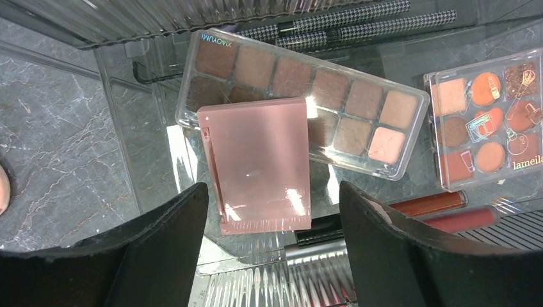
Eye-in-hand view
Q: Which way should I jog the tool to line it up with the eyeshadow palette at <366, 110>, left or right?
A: From what I can see, right.
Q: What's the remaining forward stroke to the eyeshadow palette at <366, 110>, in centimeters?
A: The eyeshadow palette at <366, 110> is 3.4 cm ahead.
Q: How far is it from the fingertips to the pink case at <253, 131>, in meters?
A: About 0.037 m from the pink case at <253, 131>.
